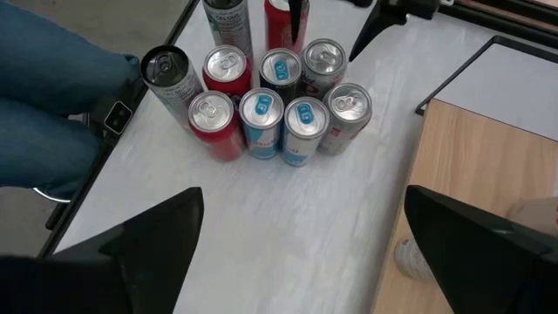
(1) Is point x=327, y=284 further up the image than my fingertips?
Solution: no
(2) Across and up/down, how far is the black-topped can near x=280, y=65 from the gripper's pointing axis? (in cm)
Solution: left by 0.6, up by 3.8
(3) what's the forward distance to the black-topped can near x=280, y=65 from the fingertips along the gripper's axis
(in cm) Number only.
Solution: 26.6
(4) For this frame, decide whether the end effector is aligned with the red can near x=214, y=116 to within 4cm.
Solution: no
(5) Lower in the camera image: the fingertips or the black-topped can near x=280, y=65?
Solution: the fingertips
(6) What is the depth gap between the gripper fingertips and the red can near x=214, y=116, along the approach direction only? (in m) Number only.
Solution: 0.235
